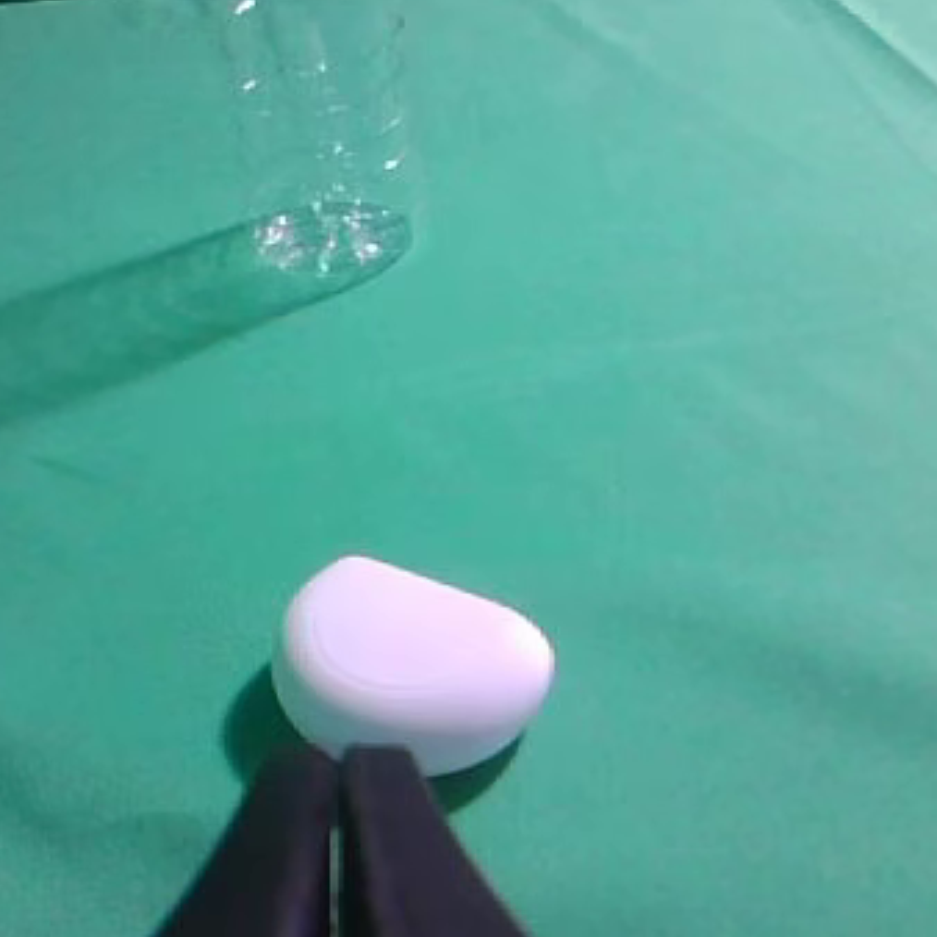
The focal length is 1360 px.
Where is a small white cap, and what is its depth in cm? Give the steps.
Position in the image: (411, 663)
Endpoints: (281, 630), (531, 719)
Size in the image = √((531 − 281)² + (719 − 630)²) = 265 px
Physical size ≈ 5.3 cm
Depth = focal length × physical size / size in the image = 1360 × 5.3 / 265 = 27.2 cm
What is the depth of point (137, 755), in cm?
29.6
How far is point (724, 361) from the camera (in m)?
0.37
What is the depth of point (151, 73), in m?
0.54
